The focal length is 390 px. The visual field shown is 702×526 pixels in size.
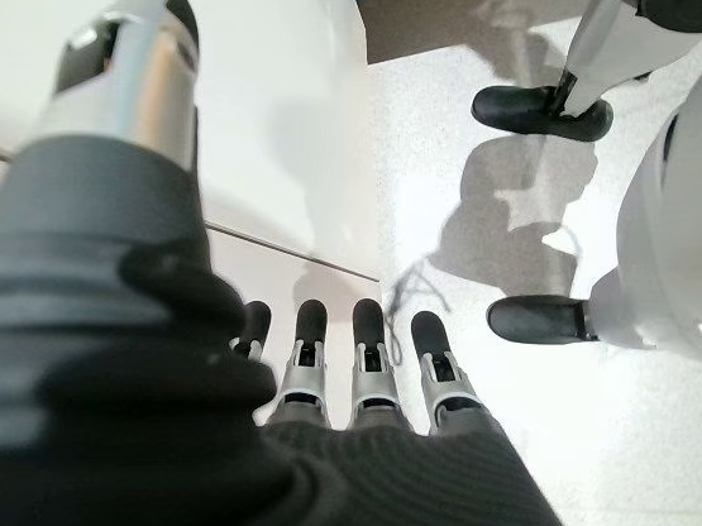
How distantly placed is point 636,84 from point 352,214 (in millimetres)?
513

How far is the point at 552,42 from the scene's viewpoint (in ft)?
2.10

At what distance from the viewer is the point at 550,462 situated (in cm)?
58.3

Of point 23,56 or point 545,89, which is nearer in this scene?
point 23,56

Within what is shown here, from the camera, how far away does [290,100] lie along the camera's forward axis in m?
0.29

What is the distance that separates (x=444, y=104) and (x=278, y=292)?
0.54 meters

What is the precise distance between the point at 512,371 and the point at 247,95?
53.8cm

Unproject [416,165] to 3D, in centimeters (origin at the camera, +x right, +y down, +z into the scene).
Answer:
(10.8, -16.3, 65.1)

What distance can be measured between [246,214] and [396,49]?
0.59m

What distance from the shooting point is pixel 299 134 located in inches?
11.88

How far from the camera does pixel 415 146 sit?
0.66 meters

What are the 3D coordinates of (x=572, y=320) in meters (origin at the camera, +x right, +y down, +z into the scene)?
(0.288, 0.073, 0.555)

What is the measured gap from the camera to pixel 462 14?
2.188 feet

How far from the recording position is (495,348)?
0.61 metres

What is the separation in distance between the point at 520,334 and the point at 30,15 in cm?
60.8

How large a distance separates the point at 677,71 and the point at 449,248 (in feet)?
1.39

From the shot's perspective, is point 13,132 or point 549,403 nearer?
point 13,132

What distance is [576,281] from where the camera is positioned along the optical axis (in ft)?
1.98

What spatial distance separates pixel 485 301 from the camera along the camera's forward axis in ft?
2.03

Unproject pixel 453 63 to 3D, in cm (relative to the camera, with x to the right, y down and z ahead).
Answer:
(17.0, -33.5, 66.0)

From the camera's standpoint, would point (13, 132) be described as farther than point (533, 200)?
No
